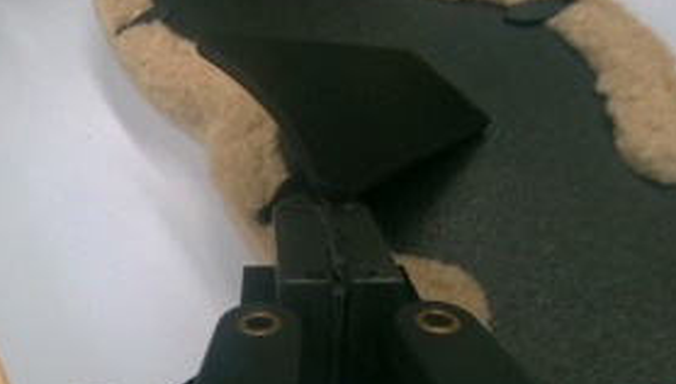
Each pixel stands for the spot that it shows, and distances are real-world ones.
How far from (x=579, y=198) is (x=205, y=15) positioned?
126 millimetres

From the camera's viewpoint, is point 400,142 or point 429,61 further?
point 429,61

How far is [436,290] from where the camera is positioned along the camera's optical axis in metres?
0.129

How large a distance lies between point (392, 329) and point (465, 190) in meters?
0.079

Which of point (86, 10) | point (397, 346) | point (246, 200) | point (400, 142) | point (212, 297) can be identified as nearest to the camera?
point (397, 346)

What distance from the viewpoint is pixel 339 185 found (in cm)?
9.7

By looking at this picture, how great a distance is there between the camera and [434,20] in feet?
0.555

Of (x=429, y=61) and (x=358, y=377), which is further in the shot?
(x=429, y=61)

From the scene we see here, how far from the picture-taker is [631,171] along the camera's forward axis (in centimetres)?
14.2

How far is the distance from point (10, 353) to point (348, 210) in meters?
0.126

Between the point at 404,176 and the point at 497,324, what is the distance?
41mm

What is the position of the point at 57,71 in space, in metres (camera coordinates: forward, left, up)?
(0.202, 0.113, 0.049)

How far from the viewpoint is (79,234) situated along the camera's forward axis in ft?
0.555

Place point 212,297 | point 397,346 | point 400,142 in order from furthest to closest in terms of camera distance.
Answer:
point 212,297, point 400,142, point 397,346

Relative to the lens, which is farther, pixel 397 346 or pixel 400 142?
pixel 400 142

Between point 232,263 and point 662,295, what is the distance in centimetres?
11.1

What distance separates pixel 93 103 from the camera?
0.194 m

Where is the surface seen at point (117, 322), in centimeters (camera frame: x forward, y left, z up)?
(15.6, 6.8, -4.0)

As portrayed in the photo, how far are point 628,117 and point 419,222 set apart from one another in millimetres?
65

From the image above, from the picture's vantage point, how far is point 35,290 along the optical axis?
0.527ft

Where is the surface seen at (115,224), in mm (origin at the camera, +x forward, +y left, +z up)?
(171, 75, -11)

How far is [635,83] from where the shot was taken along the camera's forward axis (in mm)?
151

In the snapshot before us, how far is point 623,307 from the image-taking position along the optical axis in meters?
0.128
